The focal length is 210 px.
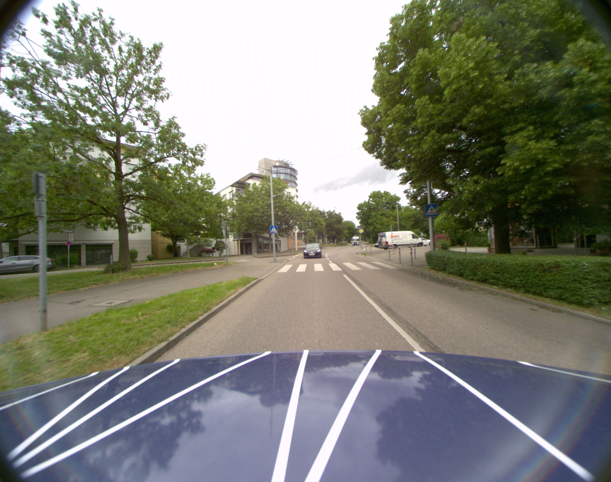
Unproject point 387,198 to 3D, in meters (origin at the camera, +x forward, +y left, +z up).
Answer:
(55.37, -20.98, 11.55)

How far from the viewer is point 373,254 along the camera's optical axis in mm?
22529

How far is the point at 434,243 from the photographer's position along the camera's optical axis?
25.0 meters

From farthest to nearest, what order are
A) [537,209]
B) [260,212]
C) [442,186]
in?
[260,212] → [442,186] → [537,209]

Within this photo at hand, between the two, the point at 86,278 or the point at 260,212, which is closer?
the point at 86,278

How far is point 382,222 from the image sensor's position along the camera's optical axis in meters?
52.7

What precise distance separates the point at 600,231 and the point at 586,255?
6.57 metres

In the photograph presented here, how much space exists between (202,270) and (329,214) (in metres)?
57.7

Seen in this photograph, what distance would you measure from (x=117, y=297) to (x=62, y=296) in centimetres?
230

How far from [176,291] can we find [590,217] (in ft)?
40.5

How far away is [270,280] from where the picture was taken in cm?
970

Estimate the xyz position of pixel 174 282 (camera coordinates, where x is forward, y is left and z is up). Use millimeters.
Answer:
(9239, 5683, -1700)

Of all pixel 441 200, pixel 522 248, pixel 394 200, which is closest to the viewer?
pixel 441 200

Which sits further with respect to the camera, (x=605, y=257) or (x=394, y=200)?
(x=394, y=200)

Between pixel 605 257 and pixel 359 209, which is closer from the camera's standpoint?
pixel 605 257

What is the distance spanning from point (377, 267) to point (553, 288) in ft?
26.3

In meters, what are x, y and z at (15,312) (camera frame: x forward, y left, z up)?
(5.78, 7.84, -1.87)

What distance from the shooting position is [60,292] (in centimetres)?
757

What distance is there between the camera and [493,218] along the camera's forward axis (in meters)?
6.96

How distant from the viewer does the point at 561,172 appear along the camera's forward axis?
4793 mm

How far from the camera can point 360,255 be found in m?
22.6

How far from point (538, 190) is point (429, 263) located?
16.0ft

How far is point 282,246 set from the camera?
49.4 meters
